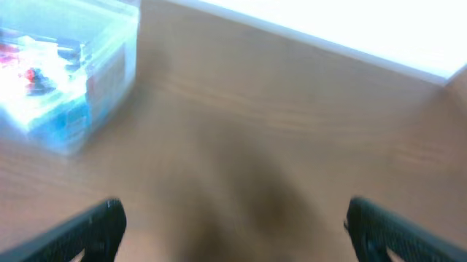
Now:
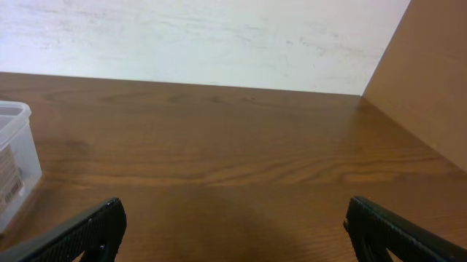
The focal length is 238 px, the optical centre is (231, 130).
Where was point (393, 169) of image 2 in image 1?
[449, 164]
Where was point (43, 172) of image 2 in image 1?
[136, 73]
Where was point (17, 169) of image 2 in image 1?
[124, 64]
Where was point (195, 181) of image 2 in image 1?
[255, 116]
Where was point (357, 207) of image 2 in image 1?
on the gripper
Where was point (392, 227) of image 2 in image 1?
on the gripper
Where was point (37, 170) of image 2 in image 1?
[132, 70]
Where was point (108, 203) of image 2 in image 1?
on the gripper
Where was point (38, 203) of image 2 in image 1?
[131, 96]
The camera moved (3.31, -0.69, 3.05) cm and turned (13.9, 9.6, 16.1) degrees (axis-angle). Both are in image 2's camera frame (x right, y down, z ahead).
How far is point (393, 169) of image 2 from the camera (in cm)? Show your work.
Same point in image 1: (449, 164)
Lens distortion: small
With the camera's turn undone = (449, 164) rotated by (-13.9, -9.6, -16.1) degrees = (399, 164)
Shift in x = 399 − 393 = 6 px, too small to triangulate
Depth ≈ 42.3 cm
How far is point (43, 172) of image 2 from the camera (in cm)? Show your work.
Same point in image 1: (136, 73)
Lens distortion: small
With the camera's turn undone = (136, 73) rotated by (-13.9, -9.6, -16.1) degrees = (83, 165)
Shift in x = 83 − 43 = 40 px
Pixels from centre = 83 − 231 = -148 px
Depth = (focal length × move right − pixels from centre × move ahead) ÷ shift = (238 × 3.31 − (-148) × 3.05) ÷ 40 = (787.78 − (-451.4)) ÷ 40 = 1239.18 ÷ 40 = 31.0 cm
